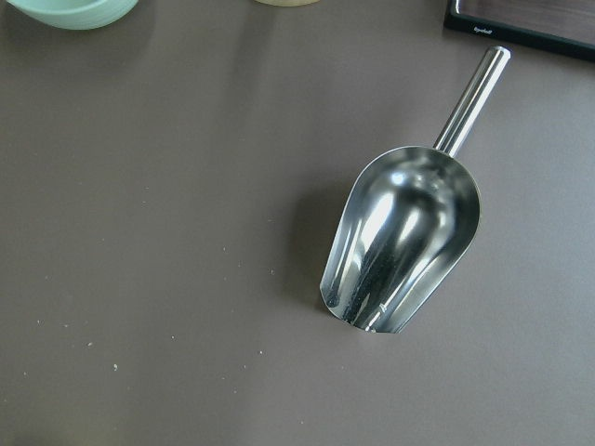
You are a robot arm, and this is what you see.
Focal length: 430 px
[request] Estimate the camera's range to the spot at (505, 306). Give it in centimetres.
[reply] 34.5 centimeters.
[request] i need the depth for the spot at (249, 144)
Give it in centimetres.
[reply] 36.6 centimeters.
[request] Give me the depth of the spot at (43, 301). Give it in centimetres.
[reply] 34.1 centimeters.
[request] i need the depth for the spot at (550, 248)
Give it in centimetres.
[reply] 35.3 centimeters.
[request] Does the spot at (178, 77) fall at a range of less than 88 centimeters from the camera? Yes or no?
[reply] Yes.
